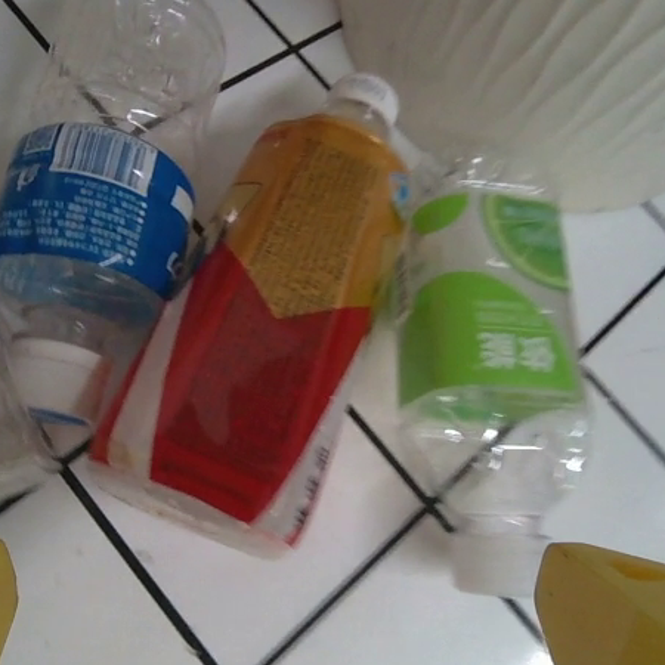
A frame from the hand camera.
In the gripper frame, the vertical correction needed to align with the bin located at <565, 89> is 7 cm up.
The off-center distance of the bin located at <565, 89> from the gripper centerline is 11 cm right.
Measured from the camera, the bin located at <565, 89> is 22 cm away.
